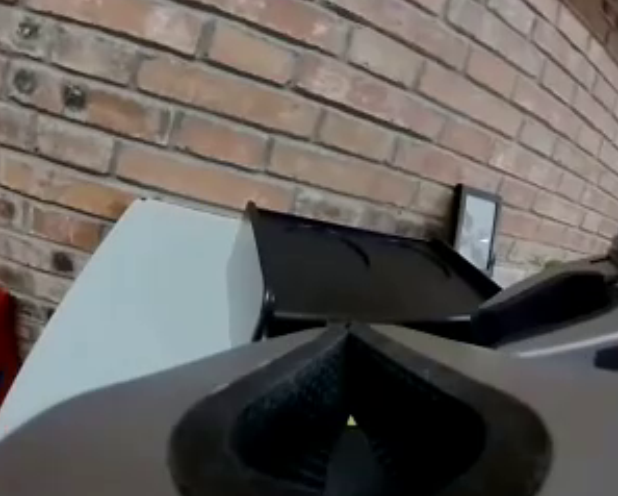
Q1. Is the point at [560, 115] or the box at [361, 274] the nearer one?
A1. The box at [361, 274]

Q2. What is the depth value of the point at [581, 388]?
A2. 5.5 cm

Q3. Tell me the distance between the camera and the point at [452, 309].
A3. 25.7 cm

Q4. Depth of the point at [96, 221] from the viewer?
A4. 39.5 cm

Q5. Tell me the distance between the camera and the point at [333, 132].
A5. 39.7 cm

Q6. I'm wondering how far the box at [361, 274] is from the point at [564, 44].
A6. 59.1 cm

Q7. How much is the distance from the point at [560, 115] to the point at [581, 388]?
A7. 65.7 cm

